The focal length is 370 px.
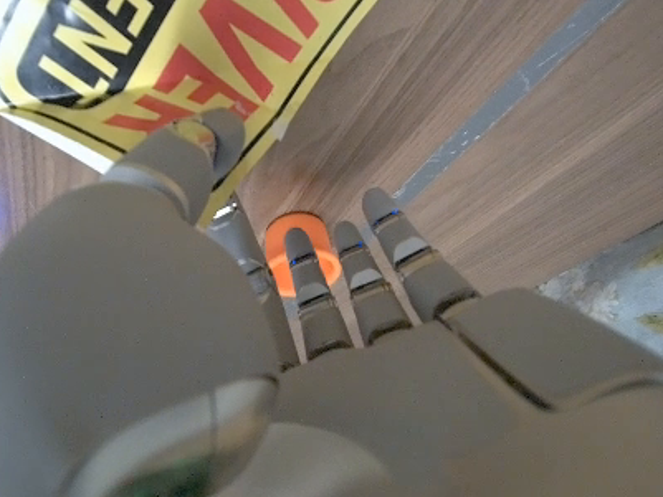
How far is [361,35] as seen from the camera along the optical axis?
18.1 cm

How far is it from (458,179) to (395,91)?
3.74 inches

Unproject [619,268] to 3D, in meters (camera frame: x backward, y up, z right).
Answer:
(-0.394, -0.019, 0.272)

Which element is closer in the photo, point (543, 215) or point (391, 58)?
point (391, 58)

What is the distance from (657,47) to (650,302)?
233 millimetres

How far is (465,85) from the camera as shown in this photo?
0.216 meters

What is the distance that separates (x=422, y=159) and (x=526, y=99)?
0.063m

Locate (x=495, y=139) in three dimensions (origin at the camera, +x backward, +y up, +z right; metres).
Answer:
(-0.255, 0.064, 0.102)

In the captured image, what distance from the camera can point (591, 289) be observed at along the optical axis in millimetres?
410

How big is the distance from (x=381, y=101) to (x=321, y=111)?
3.3 centimetres

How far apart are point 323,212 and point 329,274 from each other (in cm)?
4.3

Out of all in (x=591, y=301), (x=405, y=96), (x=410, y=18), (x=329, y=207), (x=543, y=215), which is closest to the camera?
(x=410, y=18)

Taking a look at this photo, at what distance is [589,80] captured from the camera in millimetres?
234

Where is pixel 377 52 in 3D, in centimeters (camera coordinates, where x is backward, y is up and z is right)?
(-18.9, 8.9, 2.1)

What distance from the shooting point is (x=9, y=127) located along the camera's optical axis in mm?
173

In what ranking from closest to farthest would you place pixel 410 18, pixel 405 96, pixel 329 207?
pixel 410 18
pixel 405 96
pixel 329 207

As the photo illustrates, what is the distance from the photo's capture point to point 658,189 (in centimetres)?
33.9

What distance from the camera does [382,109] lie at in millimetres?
217

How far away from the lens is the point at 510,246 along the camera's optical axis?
1.224 ft

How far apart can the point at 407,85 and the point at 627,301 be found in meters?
0.320

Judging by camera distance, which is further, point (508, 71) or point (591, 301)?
point (591, 301)

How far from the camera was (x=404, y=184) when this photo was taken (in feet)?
0.890
